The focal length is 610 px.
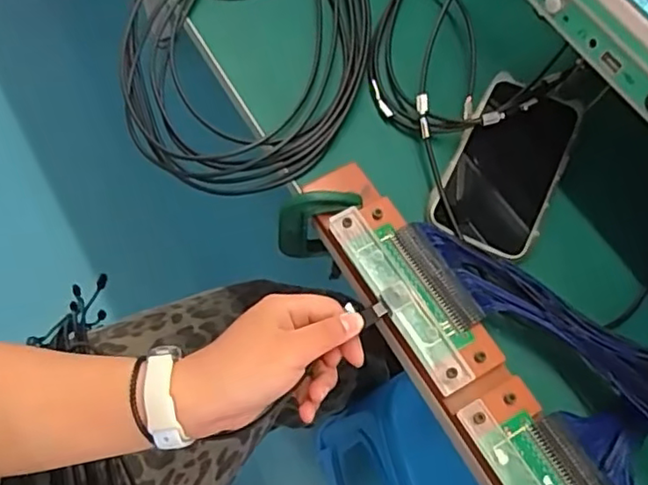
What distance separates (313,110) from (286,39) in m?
0.125

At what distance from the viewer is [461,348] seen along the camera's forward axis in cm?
38.8

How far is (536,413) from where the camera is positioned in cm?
37.2

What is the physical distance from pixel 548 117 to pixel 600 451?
310mm

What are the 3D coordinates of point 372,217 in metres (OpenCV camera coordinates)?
(0.034, -0.016, 0.429)

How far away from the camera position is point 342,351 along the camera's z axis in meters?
0.396

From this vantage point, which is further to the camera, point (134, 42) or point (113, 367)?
point (134, 42)

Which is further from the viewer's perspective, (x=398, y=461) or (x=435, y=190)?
(x=398, y=461)

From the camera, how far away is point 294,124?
47.9 cm

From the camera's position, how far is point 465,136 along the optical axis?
477 millimetres

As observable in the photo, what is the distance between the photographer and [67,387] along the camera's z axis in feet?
1.204

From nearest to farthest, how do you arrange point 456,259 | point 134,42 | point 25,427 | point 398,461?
point 25,427 < point 456,259 < point 134,42 < point 398,461

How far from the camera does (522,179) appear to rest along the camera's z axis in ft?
2.009

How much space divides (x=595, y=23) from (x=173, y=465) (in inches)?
18.09

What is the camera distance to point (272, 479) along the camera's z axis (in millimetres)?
1057

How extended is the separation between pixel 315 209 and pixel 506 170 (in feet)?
0.867

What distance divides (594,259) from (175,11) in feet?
1.267

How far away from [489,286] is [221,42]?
13.00 inches

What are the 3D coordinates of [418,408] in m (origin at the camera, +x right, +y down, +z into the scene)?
(0.106, 0.188, 0.680)

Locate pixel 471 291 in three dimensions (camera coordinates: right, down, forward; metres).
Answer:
(0.097, 0.033, 0.404)

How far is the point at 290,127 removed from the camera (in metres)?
0.477

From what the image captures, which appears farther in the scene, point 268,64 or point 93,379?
point 268,64

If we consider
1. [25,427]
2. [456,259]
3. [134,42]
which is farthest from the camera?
[134,42]
